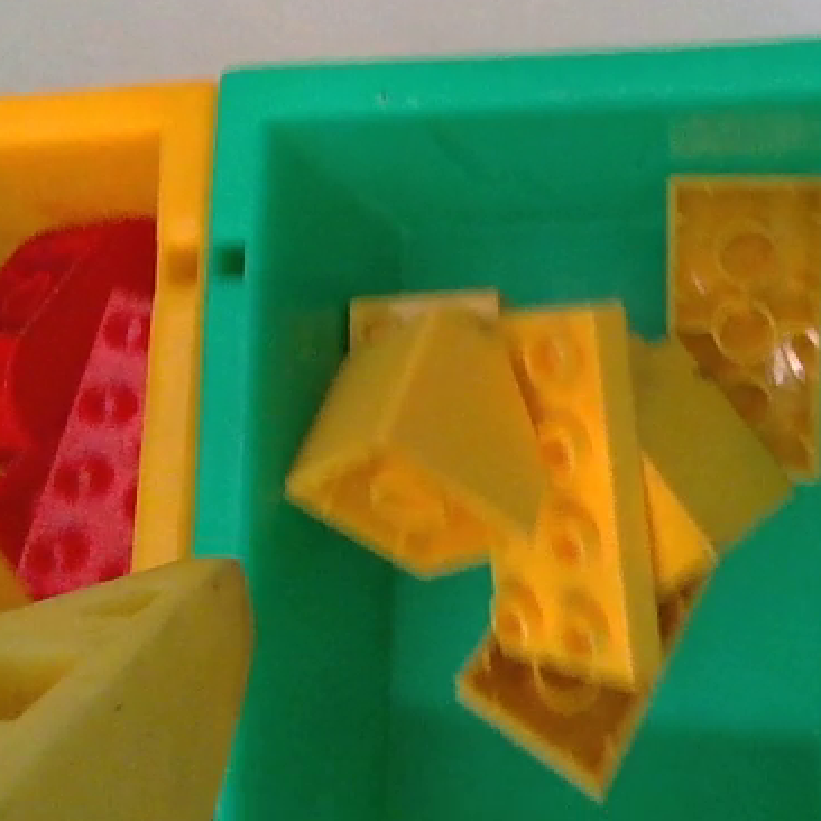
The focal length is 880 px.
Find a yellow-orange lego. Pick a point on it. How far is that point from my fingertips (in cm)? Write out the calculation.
Where the fingertips would meet: pixel (544, 604), depth: about 9.4 cm
Yellow-orange lego: pixel (748, 256), depth: about 18.4 cm
Ahead = object depth - fingertip depth = 18.4 - 9.4 = 9.0 cm
Right of the fingertips: about 4.4 cm
Down from the fingertips: about -4.0 cm
Distance = sqrt(ahead^2 + right^2 + down^2) = sqrt(9.0^2 + 4.4^2 + (-4.0)^2) = 10.8 cm
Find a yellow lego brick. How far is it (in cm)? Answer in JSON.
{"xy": [418, 458], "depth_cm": 13.9}
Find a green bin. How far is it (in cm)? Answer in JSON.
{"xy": [508, 176], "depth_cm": 17.9}
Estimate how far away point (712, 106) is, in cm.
14.4
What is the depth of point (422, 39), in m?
0.24
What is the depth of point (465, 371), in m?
0.15
